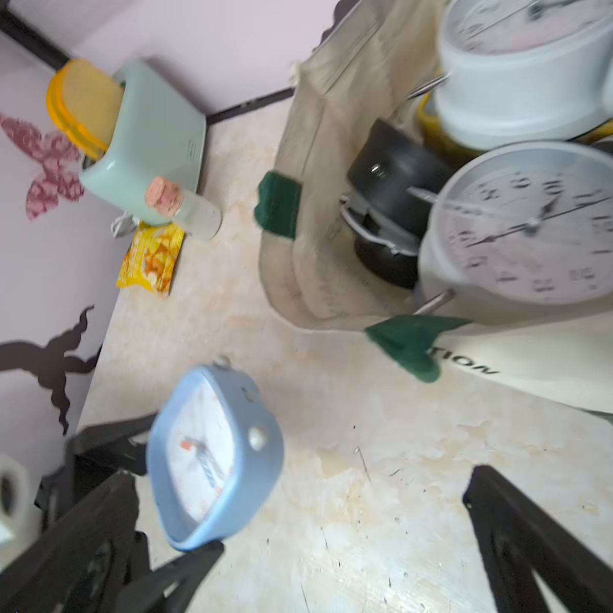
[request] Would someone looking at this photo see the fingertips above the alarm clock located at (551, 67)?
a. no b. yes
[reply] a.
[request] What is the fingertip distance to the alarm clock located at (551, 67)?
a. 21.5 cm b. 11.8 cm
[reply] a.
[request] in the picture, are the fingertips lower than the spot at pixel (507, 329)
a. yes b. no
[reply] a.
